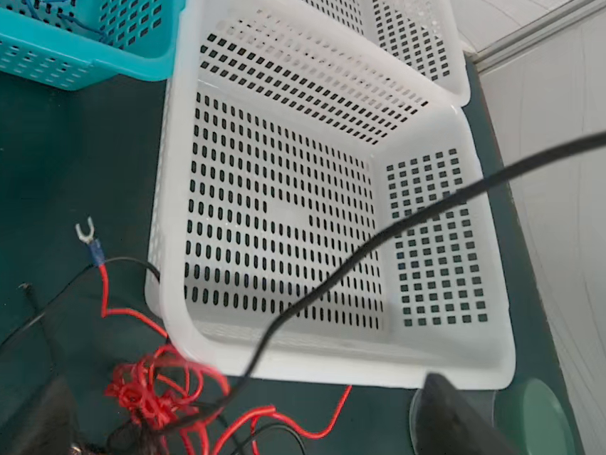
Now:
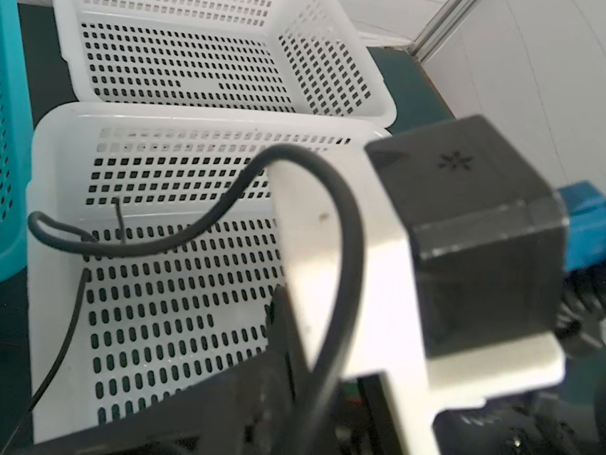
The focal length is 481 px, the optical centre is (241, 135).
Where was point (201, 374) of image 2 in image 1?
[252, 247]
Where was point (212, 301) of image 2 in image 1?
[269, 192]
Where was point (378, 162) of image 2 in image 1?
moved
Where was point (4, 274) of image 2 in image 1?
[153, 75]
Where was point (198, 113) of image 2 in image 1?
[321, 17]
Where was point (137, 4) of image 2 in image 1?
out of view
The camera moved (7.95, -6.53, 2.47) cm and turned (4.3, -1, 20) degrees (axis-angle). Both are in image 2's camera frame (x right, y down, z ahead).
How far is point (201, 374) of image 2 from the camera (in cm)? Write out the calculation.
Same point in image 1: (252, 247)
Lens distortion: small, but non-square pixels can throw off triangulation
Depth by eye: about 37.5 cm
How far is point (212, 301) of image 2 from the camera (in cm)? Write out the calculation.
Same point in image 1: (269, 192)
Lens distortion: small, but non-square pixels can throw off triangulation
Depth by eye: about 41.3 cm
